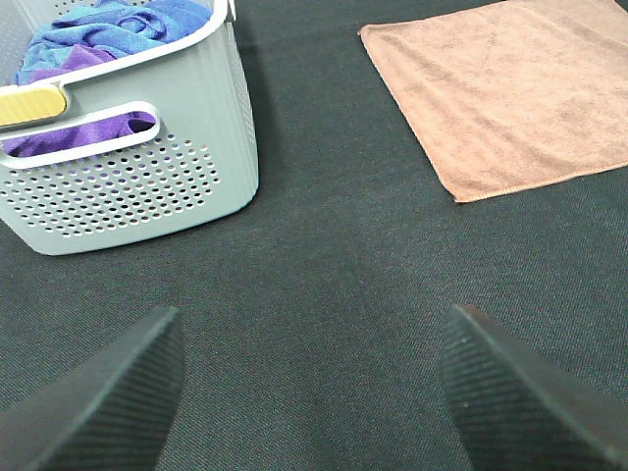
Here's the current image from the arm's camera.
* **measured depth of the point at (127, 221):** 0.444 m.
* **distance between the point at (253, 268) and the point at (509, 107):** 0.334 m.
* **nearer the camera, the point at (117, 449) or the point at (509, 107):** The point at (117, 449).
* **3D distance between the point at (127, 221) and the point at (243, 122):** 0.140 m.
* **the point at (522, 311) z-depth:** 0.386 m.
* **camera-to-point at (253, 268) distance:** 0.440 m.
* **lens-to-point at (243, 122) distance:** 0.434 m.
